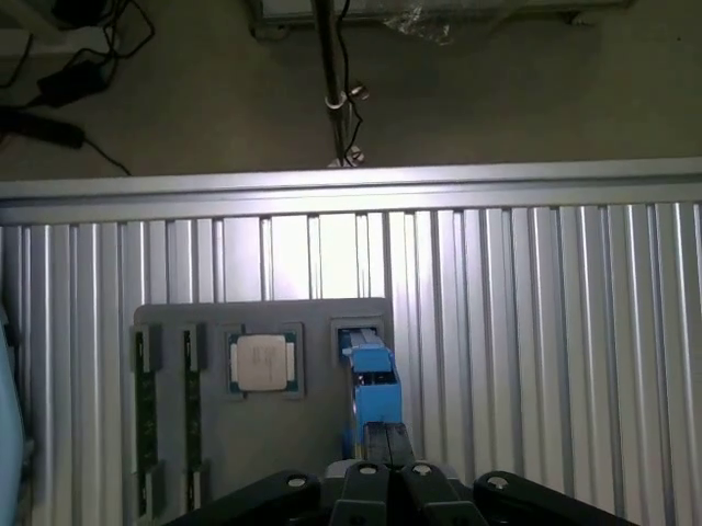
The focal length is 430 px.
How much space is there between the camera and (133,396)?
1.135 feet

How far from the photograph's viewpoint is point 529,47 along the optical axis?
3.991 ft

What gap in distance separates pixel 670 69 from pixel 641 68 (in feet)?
0.27

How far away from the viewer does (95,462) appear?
34.3cm

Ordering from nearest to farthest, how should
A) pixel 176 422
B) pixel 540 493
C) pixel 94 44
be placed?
pixel 540 493 < pixel 176 422 < pixel 94 44

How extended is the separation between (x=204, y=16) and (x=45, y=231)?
112.9 centimetres

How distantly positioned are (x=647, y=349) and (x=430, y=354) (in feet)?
0.59

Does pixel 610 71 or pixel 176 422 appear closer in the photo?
pixel 176 422

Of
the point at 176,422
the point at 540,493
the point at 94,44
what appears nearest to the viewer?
the point at 540,493

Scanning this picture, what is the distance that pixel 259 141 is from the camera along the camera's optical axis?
1.20m

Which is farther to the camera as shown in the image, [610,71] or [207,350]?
[610,71]

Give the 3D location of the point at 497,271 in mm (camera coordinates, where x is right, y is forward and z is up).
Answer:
(120, 352, -3)

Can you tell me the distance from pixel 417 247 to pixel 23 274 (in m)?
0.33

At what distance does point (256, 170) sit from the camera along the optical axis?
46.94 inches

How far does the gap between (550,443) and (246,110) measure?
1.13 metres

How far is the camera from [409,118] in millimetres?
1190

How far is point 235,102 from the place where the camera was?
1207 millimetres

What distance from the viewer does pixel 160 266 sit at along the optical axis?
35.2cm

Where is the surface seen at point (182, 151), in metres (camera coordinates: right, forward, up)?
(-0.465, 1.193, 0.323)

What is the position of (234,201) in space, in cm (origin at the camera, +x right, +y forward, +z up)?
(-9.5, 35.5, 5.5)

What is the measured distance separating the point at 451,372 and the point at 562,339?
0.10 m

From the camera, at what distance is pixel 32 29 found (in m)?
1.16

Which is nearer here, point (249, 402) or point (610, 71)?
point (249, 402)
